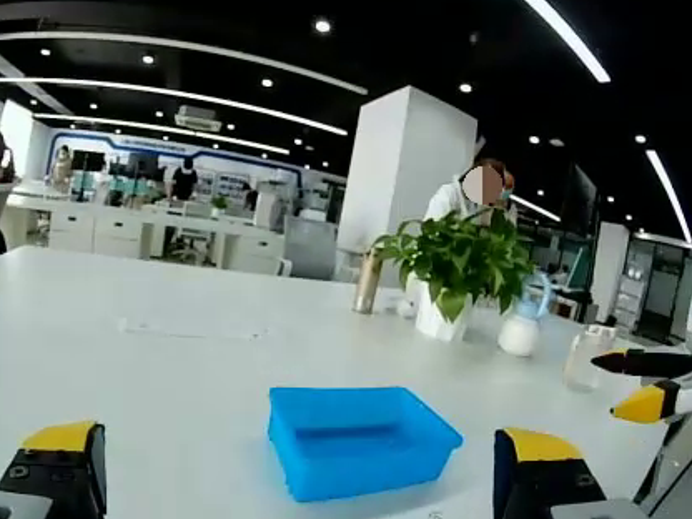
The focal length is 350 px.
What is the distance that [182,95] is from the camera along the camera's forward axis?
4.269 meters

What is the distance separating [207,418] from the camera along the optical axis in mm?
332

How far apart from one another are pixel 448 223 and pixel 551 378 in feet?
1.450

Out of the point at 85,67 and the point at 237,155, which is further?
the point at 237,155

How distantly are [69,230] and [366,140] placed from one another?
304.2cm

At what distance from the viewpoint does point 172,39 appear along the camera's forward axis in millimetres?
2785

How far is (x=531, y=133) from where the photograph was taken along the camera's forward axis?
3.597 meters

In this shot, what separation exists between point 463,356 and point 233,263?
8.086 feet

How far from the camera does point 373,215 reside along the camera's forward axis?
3430 millimetres

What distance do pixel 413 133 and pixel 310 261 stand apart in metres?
1.602

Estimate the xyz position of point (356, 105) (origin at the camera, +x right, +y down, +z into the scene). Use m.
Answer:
(0.187, -2.079, 4.438)

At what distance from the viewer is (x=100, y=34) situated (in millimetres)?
2363

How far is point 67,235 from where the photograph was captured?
1.991 meters

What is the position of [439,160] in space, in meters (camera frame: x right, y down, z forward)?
(0.956, -0.980, 3.333)

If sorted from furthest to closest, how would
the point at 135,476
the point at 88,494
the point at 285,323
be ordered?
the point at 285,323
the point at 135,476
the point at 88,494

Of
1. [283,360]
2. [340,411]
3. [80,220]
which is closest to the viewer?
[340,411]

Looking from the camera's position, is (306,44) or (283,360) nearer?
(283,360)

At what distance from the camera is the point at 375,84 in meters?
3.598

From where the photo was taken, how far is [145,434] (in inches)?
10.58

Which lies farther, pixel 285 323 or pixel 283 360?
pixel 285 323

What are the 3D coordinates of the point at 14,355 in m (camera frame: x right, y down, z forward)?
(-0.419, 0.125, 0.284)

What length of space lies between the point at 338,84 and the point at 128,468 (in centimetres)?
408.8

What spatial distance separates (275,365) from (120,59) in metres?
4.594
